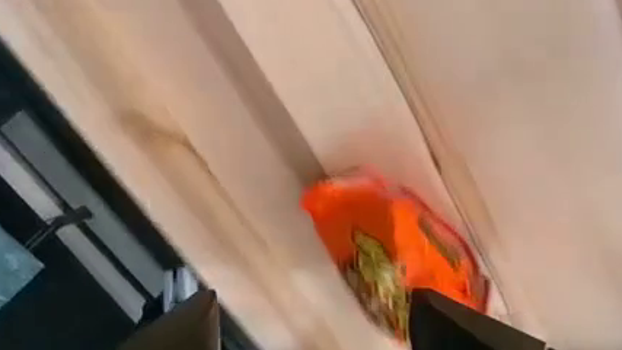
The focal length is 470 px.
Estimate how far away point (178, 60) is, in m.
0.157
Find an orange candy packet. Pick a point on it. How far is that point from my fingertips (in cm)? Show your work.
Where the fingertips would meet: pixel (321, 308), depth ≈ 10.9 cm
Orange candy packet: pixel (398, 250), depth ≈ 14.2 cm
Ahead = object depth − fingertip depth = 14.2 − 10.9 = 3.3 cm
Right of the fingertips ≈ 2.6 cm
Down from the fingertips ≈ -1.2 cm
Straight-line distance = √(ahead² + right² + down²) = √(3.3² + 2.6² + (-1.2)²) = 4.4 cm
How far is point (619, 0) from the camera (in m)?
0.101
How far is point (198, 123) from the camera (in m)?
0.170
